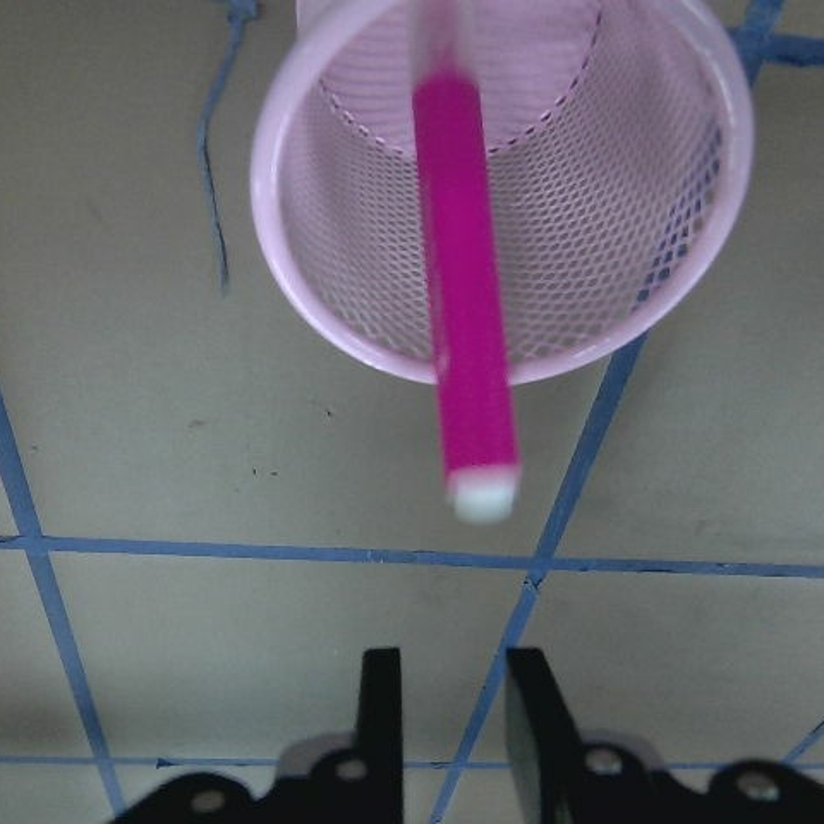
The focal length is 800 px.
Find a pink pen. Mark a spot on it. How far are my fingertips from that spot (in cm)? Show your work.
Where the fingertips would meet: at (451, 699), depth ≈ 16.0 cm
Pink pen: at (460, 249), depth ≈ 16.5 cm
Forward = object depth - fingertip depth = 16.5 - 16.0 = 0.5 cm
Right of the fingertips ≈ 0.2 cm
Down from the fingertips ≈ -9.1 cm
Straight-line distance = sqrt(forward^2 + right^2 + down^2) = sqrt(0.5^2 + 0.2^2 + (-9.1)^2) = 9.1 cm
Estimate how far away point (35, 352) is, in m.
0.292
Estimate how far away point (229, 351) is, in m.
0.294
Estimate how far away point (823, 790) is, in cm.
10.4
